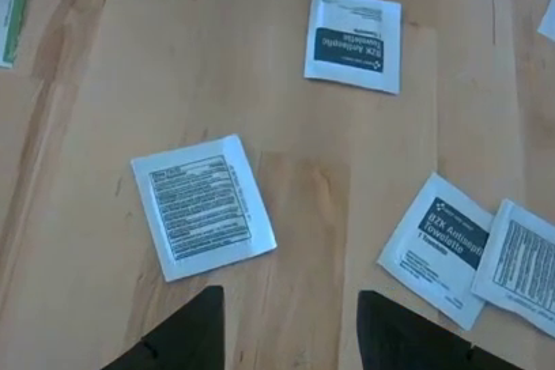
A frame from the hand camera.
The arm brings its fingertips to the green strip at (12, 38) by translating the gripper 0.12 m left, 0.07 m up and 0.13 m forward.
Only counting the approach direction, the square white packet at (433, 252) is forward of the fingertip plane by 0.09 m.
In the left-right direction, the square white packet at (433, 252) is displaced from the claw by 0.07 m right.
